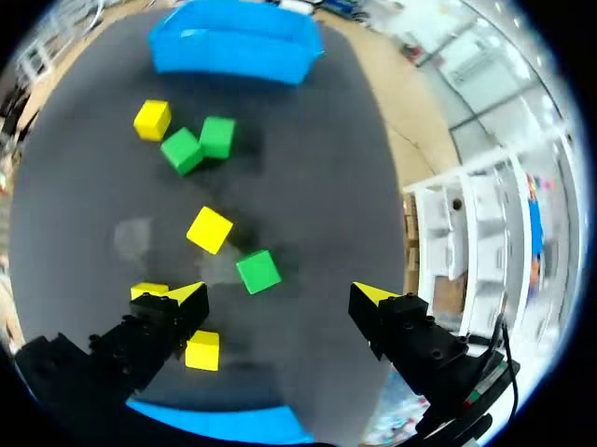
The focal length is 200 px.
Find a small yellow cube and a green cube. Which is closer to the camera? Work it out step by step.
Small yellow cube: pixel (201, 354), depth: about 12.6 cm
Green cube: pixel (257, 270), depth: about 15.5 cm
Compare the depths: 12.6 < 15.5
Answer: small yellow cube
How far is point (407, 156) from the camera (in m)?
1.30
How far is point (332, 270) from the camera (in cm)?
20.4
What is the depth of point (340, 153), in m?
0.23
